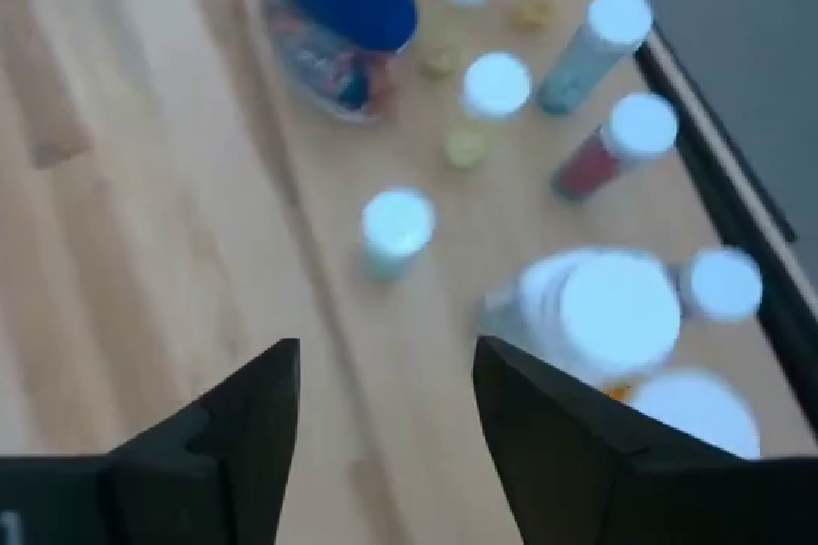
The lateral shift required before the jaws line up with the white supplement bottle near <586, 311> is 6.5 cm right.
The straight-line distance between the gripper tips and the white cap near <685, 398> is 12.4 cm.
To grasp the small white-capped medicine bottle near <718, 279>, the jaws have to slide right.
The white supplement bottle near <586, 311> lies ahead of the gripper tips, along the gripper axis, by 4.4 cm.
